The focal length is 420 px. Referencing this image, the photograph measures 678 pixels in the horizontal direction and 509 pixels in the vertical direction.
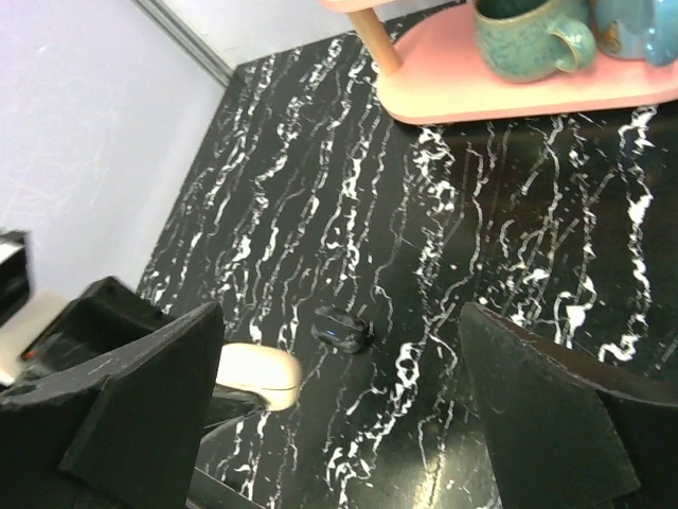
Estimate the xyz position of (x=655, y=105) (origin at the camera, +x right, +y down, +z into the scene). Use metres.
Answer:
(0.296, -0.145, 0.389)

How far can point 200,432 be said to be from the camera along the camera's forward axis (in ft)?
0.417

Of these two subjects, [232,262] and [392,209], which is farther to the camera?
[232,262]

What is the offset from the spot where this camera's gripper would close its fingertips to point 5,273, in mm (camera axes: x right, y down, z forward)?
(-171, -12, 61)

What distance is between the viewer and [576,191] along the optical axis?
395 millimetres

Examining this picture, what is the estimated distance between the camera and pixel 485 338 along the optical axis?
12.2 centimetres

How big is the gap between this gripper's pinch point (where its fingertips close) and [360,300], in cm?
32.7

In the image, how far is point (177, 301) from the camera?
65.4 centimetres

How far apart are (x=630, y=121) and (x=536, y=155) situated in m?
0.086

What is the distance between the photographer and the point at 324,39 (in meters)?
0.732

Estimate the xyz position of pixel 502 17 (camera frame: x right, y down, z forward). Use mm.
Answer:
(150, -227, 387)

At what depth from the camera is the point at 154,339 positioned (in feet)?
0.351

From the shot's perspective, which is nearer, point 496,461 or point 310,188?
point 496,461

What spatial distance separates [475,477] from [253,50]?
811 mm

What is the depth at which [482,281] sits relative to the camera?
1.340ft

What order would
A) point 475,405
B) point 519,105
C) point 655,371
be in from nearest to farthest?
point 655,371 → point 475,405 → point 519,105

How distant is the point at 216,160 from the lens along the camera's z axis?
760 mm

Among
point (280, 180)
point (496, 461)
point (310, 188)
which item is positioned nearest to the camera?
point (496, 461)

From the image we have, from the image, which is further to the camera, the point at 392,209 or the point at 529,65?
the point at 392,209

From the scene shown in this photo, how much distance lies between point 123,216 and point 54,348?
0.597 meters

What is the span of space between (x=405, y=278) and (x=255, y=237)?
0.850 ft

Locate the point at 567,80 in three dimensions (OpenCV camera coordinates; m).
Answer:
(0.225, -0.180, 0.413)

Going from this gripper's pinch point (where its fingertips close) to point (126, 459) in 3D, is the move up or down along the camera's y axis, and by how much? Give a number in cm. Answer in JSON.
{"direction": "down", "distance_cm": 2.2}

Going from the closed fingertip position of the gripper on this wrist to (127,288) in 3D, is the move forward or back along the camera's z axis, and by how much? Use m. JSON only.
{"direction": "forward", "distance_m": 0.116}

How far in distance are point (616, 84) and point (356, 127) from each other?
1.041ft

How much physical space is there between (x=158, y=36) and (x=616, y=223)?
812 mm

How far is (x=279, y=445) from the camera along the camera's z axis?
0.454 metres
